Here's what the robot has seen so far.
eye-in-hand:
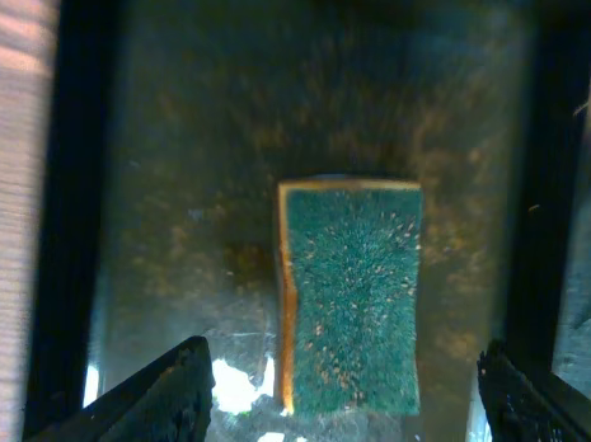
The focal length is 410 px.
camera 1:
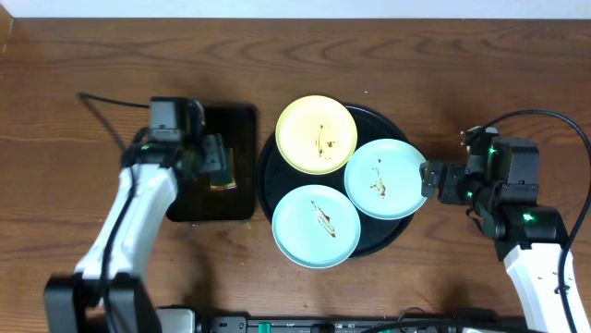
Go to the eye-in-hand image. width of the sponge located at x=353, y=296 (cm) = 5
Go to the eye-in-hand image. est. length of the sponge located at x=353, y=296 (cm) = 9
